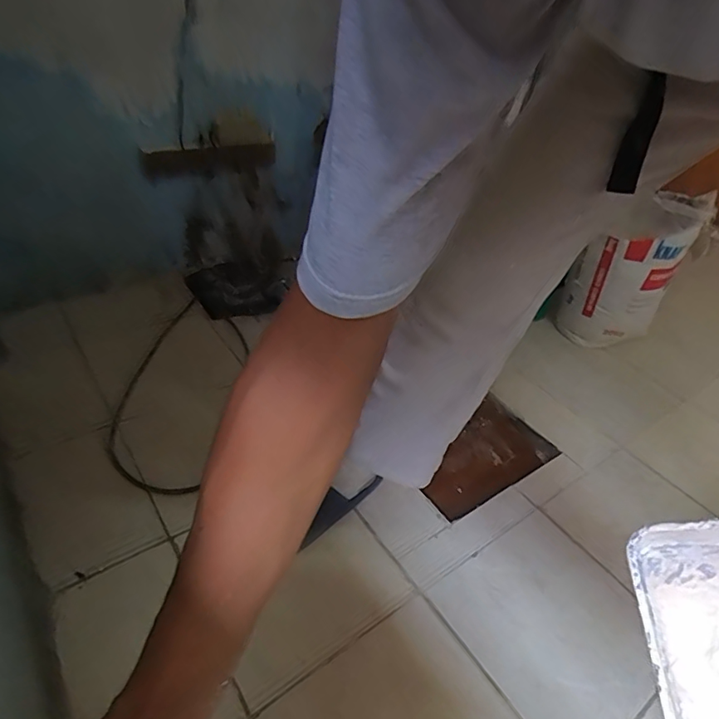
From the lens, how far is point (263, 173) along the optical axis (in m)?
1.509

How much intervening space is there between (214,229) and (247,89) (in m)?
0.396

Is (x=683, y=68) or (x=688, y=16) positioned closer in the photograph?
(x=688, y=16)

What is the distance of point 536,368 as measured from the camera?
144.6 cm

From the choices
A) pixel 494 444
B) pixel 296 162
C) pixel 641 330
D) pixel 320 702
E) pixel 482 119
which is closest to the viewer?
pixel 482 119

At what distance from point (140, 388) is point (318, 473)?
0.897 metres

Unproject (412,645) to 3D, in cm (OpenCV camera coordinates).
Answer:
(7.9, 42.9, 74.4)

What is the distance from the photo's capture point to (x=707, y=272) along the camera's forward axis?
1.907 m

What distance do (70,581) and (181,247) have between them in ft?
3.110

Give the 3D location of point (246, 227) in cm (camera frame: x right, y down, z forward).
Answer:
(-35.4, -41.0, 154.8)

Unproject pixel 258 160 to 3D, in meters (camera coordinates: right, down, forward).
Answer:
(-0.301, -0.593, 1.480)

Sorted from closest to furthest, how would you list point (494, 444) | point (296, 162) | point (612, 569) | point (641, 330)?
point (612, 569), point (494, 444), point (641, 330), point (296, 162)

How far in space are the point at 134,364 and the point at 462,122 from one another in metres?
1.306

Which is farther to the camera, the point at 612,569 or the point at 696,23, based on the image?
the point at 612,569

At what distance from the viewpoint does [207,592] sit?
0.305 metres

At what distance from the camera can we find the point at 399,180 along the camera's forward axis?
21.6 cm

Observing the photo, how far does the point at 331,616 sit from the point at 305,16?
5.035 feet

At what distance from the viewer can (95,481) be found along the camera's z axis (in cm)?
91.8

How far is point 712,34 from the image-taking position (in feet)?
0.754

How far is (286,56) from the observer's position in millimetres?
1390

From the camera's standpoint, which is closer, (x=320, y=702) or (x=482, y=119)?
(x=482, y=119)

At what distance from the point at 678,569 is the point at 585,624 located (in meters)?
0.538

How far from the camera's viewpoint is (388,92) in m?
0.207
